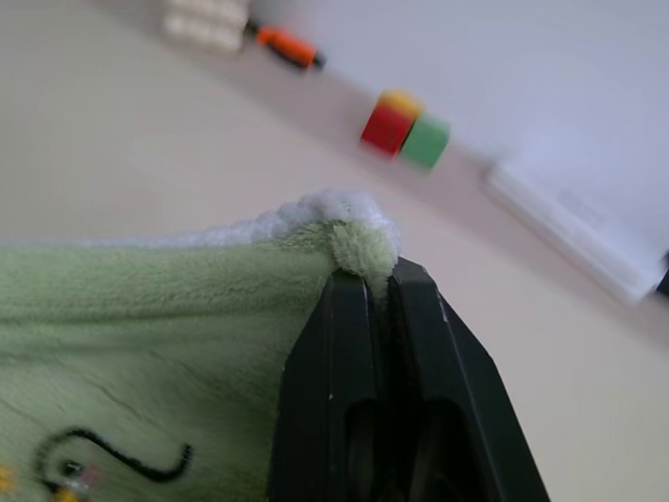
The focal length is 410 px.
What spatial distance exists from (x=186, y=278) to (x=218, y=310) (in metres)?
0.01

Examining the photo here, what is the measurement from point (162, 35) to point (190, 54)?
44 mm

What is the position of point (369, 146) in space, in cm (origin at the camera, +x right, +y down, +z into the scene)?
(3.9, -10.6, 42.1)

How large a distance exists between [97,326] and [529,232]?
0.41 meters

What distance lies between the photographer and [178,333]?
98mm

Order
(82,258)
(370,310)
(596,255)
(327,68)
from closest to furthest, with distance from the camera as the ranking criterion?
(370,310) → (82,258) → (596,255) → (327,68)

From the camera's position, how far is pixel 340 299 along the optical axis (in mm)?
74

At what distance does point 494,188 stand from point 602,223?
4.43 inches

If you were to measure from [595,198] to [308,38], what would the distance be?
0.41 metres

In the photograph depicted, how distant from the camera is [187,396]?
0.331 feet

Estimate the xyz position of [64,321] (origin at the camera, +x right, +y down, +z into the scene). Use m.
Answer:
(-0.067, 0.018, 0.102)

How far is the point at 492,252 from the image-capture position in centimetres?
35.9

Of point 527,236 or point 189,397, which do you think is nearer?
point 189,397

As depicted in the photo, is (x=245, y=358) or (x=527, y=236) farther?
(x=527, y=236)

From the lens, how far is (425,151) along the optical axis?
16.67 inches

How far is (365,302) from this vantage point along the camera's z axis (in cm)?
7.4

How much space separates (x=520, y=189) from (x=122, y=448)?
1.408 feet

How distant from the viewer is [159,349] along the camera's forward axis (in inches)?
3.95

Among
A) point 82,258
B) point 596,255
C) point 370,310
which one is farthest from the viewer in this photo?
point 596,255

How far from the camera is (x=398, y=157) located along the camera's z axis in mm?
429

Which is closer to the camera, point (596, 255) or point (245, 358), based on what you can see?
point (245, 358)

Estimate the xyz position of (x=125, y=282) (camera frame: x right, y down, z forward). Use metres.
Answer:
(-0.049, 0.008, 0.098)

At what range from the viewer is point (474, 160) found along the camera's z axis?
0.50 meters
